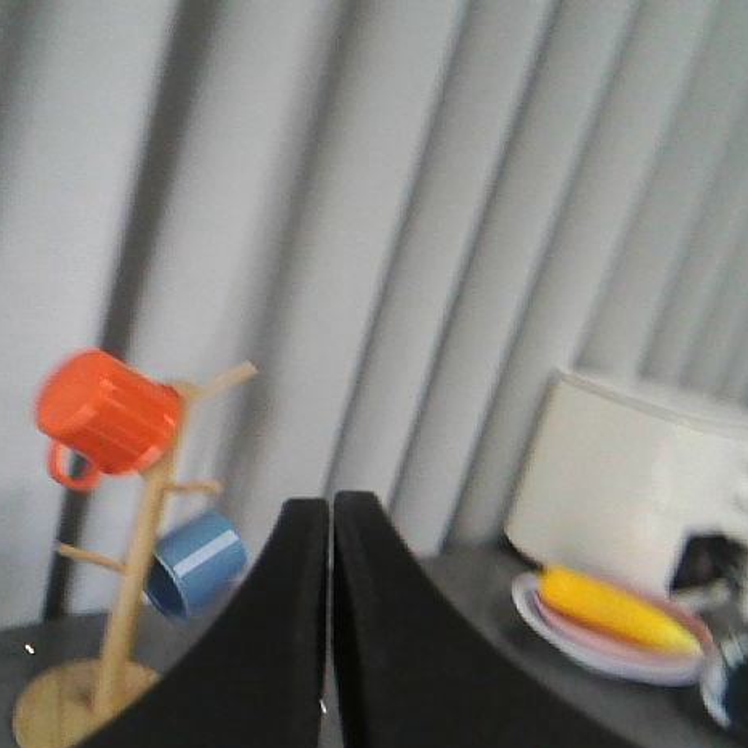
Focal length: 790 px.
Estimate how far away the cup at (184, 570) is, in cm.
61.0
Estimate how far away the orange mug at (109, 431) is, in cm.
49.4
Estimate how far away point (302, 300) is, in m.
0.721
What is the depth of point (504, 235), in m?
0.846
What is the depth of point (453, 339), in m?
0.858
